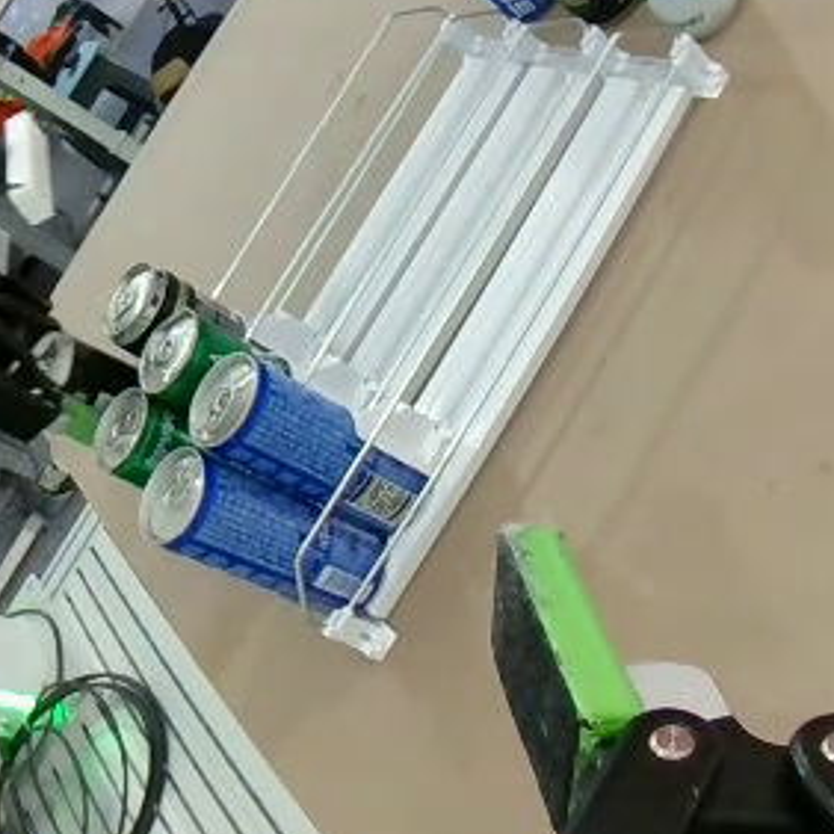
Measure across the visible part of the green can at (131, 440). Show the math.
Actual size ≈ 4.6 cm
Endpoints: (105, 466), (162, 410)
Size in pixels = √((162 − 105)² + (466 − 410)²) = 80 px
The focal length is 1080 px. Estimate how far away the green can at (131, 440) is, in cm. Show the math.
Depth = focal length × actual size ÷ size in pixels = 1080 × 4.6 ÷ 80 = 62.1 cm
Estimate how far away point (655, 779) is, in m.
0.091
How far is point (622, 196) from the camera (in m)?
0.576
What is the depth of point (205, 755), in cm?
83.7
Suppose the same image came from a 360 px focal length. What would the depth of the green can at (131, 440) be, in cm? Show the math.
Depth = focal length × actual size ÷ size in pixels = 360 × 4.6 ÷ 80 = 20.7 cm
